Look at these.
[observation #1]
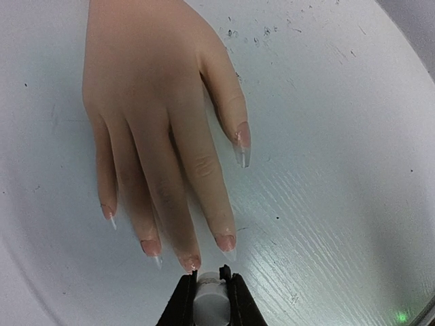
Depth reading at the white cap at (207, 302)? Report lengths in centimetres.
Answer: 7.2
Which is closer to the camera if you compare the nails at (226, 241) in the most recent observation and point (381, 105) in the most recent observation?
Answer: nails at (226, 241) in the most recent observation
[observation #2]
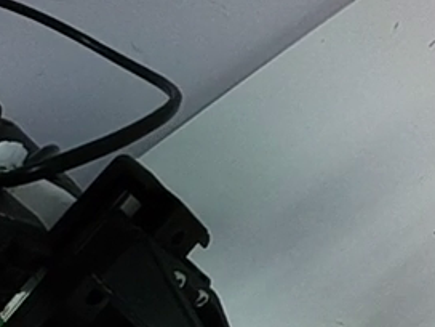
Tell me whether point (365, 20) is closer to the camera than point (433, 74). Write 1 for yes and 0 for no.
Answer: 0
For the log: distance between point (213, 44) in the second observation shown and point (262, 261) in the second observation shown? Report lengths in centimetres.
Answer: 30.2
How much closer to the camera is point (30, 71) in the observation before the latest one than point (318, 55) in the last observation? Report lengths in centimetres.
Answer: 54.1
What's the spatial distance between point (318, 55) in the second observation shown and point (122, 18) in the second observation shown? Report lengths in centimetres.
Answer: 24.6
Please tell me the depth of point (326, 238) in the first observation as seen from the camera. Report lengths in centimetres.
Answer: 13.3
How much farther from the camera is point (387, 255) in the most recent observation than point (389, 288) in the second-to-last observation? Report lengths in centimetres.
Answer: 33.8
